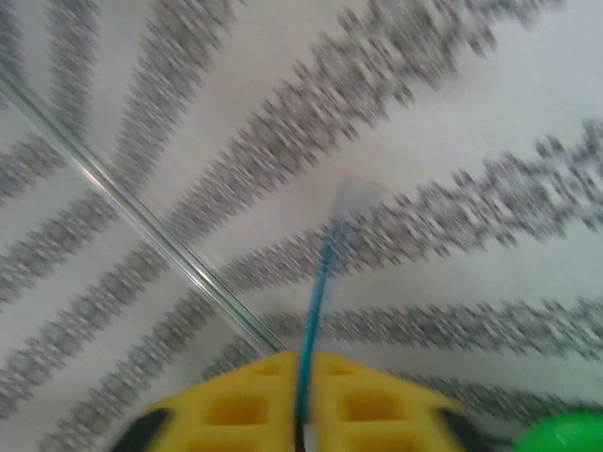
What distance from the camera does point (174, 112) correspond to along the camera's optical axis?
1.441 ft

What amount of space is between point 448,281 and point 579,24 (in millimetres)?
231

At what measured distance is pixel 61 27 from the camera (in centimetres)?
45.9

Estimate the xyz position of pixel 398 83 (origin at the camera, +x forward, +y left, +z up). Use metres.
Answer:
(0.249, -0.065, 0.099)

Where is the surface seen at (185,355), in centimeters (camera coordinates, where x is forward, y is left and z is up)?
(72.7, 23.0, -24.7)

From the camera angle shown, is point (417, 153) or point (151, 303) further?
point (151, 303)

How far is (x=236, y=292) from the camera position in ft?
2.469

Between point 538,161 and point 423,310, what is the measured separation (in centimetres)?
22.5

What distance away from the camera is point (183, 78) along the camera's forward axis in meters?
0.385

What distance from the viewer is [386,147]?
0.950ft

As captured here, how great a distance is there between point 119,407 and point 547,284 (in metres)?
0.692

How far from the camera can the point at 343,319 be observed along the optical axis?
0.546m

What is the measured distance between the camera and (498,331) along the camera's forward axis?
1.171 ft

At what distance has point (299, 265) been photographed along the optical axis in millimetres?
514

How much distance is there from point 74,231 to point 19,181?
0.400ft

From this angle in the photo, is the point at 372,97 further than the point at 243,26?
No

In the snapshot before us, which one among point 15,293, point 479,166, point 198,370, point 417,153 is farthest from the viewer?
point 198,370

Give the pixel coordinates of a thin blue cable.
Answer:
(314,292)
